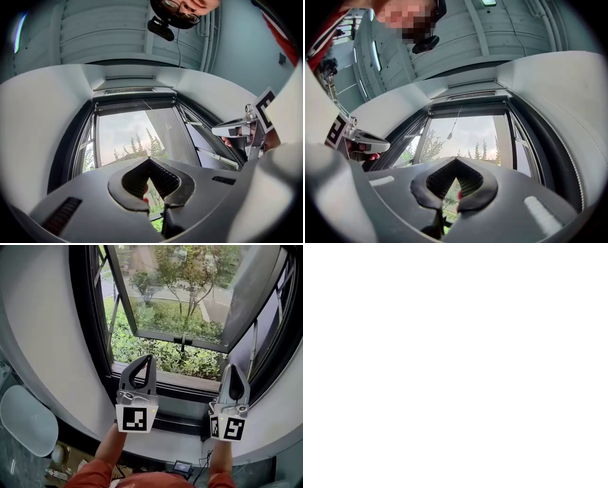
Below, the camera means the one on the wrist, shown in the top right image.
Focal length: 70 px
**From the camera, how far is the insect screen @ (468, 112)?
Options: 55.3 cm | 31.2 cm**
55.3 cm

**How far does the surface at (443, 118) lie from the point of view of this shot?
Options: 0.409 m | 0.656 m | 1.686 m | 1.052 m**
0.656 m

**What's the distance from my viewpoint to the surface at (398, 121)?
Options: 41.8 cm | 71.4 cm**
41.8 cm

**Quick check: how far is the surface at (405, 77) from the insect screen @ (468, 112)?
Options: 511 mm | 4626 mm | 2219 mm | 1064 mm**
2219 mm

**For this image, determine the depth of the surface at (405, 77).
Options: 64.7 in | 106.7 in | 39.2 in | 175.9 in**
64.7 in

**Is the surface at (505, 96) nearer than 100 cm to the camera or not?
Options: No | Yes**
Yes

